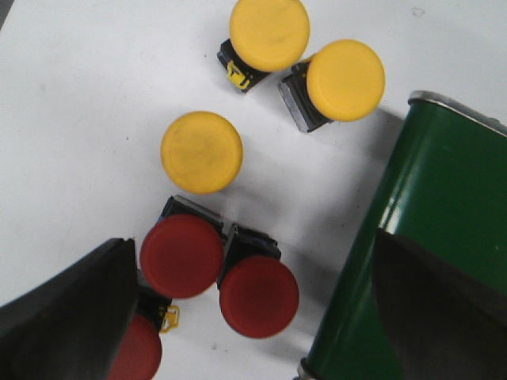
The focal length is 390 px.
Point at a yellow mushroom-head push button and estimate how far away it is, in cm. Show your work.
Pixel: (338, 85)
Edges: (319, 52), (353, 120)
Apparent span = sqrt((353 - 319)^2 + (120 - 52)^2) = 76 px
Real span ≈ 3.6 cm
Depth = focal length * real span / apparent span = 390 * 3.6 / 76 = 18.5 cm
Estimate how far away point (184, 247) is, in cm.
17.9
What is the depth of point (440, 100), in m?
0.20
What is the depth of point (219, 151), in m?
0.18
